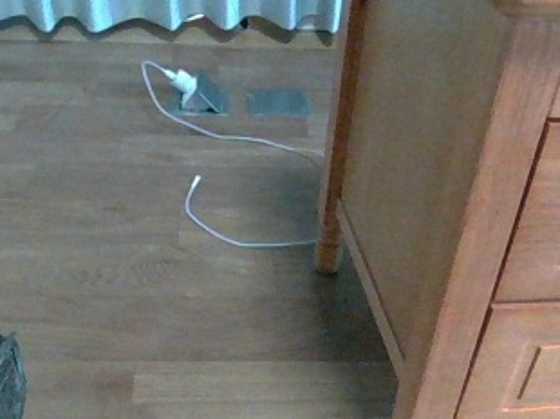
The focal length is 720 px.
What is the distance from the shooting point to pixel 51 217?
106.3cm

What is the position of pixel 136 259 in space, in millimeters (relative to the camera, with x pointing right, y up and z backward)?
(-201, -69, -995)

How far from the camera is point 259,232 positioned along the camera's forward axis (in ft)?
3.513

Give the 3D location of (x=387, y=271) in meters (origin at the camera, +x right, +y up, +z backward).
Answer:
(0.103, -0.060, -0.702)

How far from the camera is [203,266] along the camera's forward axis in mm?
991

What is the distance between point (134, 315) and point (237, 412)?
0.665 feet

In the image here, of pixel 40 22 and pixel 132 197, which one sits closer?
pixel 132 197

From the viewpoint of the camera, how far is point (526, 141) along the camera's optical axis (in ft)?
1.492

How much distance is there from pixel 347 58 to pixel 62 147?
25.13 inches

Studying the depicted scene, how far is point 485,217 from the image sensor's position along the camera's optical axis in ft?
1.589

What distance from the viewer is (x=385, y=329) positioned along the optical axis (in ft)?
2.341

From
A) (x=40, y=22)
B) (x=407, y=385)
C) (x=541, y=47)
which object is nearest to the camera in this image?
(x=541, y=47)

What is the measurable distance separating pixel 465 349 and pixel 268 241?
52.2 centimetres

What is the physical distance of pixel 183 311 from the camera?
0.913m

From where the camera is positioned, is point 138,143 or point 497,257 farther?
point 138,143

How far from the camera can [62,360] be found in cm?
82.5

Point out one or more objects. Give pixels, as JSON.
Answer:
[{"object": "thin white cable", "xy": [239, 242]}]

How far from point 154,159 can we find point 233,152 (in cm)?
14.1
